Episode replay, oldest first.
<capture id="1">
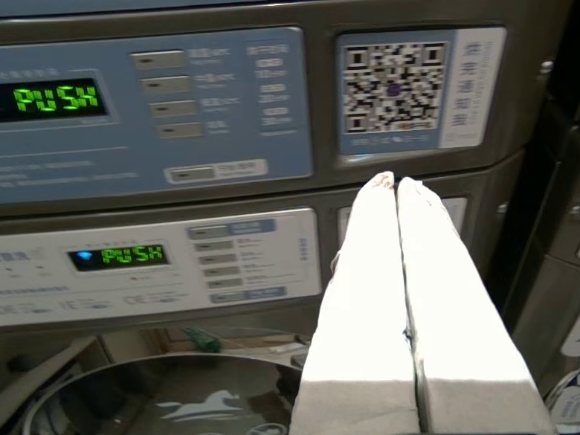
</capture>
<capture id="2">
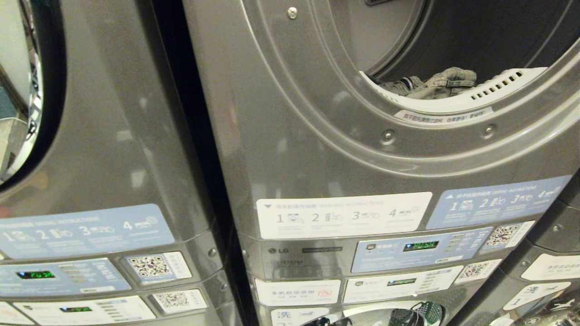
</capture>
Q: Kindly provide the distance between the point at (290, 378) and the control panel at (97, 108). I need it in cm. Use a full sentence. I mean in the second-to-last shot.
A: The vector from the point at (290, 378) to the control panel at (97, 108) has a length of 38.9 cm.
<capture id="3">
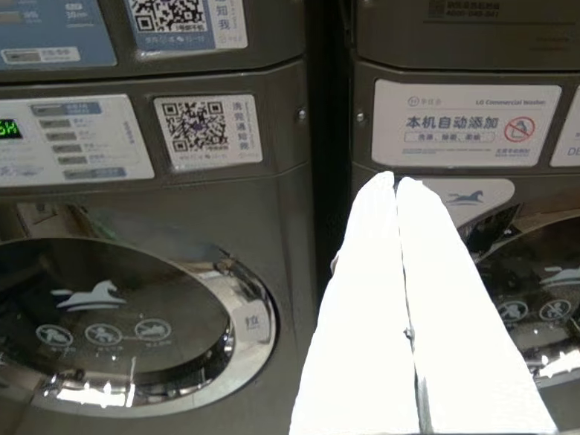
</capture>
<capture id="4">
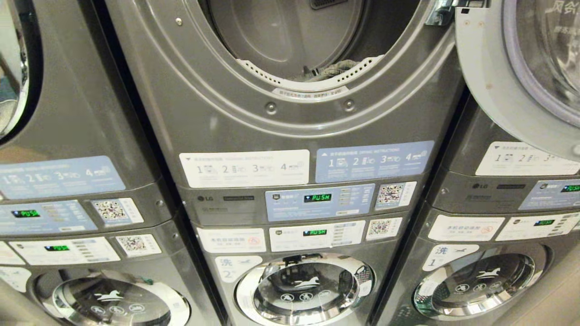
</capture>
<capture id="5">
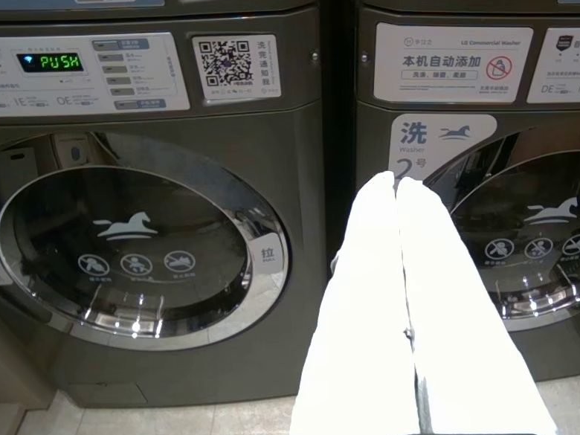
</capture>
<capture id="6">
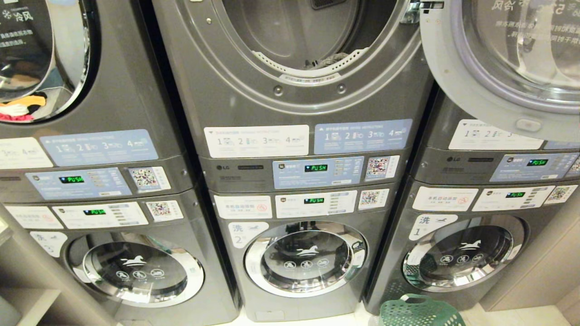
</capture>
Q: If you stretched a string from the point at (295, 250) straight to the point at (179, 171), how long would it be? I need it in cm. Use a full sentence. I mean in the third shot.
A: Measured point to point, the point at (295, 250) and the point at (179, 171) are 20.4 cm apart.
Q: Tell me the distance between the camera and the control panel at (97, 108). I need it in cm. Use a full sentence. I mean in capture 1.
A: The distance between the camera and the control panel at (97, 108) comes out to 29.3 cm.
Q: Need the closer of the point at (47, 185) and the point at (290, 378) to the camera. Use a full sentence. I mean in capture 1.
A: Of the point at (290, 378) and the point at (47, 185), the one nearer the lens is the point at (47, 185).
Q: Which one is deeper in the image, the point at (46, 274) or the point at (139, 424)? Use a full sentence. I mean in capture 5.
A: Of the point at (139, 424) and the point at (46, 274), the one with the larger depth is the point at (139, 424).
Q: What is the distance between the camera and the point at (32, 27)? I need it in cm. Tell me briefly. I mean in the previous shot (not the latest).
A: The point at (32, 27) sits 58.8 cm from the camera.
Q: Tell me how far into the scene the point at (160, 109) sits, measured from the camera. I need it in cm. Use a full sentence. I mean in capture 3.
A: From the lens, the point at (160, 109) is about 51.0 cm away.
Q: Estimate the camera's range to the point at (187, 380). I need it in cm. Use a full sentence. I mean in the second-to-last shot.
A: In camera coordinates, the point at (187, 380) has a depth of 118.4 cm.
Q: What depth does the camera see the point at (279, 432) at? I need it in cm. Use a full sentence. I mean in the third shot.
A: The point at (279, 432) has a depth from the camera of 108.4 cm.
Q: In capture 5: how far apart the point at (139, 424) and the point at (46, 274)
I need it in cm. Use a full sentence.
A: The point at (139, 424) and the point at (46, 274) sit about 54.2 cm from each other.
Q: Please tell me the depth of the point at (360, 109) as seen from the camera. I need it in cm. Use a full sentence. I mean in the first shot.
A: The photo places the point at (360, 109) at a depth of 30.3 cm.
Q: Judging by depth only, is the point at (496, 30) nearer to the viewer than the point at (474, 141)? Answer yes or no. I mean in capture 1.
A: yes
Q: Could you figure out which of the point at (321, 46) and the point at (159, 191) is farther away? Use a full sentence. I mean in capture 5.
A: Of the point at (321, 46) and the point at (159, 191), the one sitting further away is the point at (159, 191).
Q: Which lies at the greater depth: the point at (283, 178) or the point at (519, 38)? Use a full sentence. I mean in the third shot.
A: Ranking the point at (283, 178) and the point at (519, 38) by depth, the farther comes out as the point at (283, 178).
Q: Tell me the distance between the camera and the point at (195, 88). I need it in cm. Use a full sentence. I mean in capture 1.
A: The range from the camera to the point at (195, 88) is 28.4 cm.
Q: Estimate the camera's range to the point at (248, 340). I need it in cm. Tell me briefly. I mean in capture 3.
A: The point at (248, 340) sits 82.3 cm from the camera.
